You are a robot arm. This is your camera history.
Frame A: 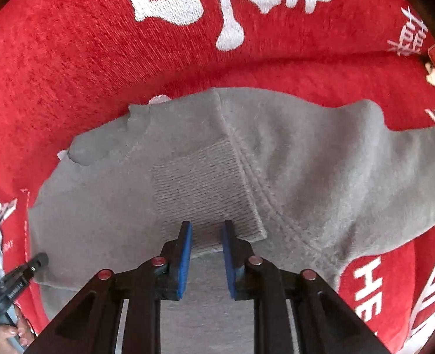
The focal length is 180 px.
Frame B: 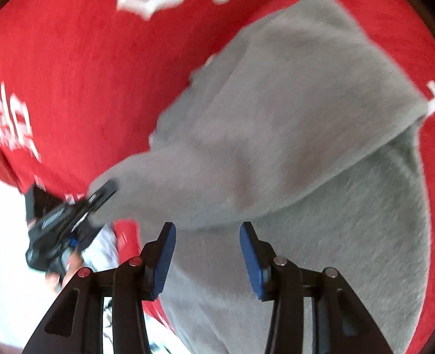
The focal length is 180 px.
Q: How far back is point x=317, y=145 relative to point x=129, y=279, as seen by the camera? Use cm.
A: About 5.0 centimeters
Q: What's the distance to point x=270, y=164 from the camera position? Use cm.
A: About 13.7 centimeters
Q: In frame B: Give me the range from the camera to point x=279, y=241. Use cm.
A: About 13.0 centimeters
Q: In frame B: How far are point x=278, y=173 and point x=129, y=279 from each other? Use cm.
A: About 11.9 centimeters
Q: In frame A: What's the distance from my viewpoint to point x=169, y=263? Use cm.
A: About 7.9 centimeters
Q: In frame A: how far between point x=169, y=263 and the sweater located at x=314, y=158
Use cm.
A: About 13.8 centimeters
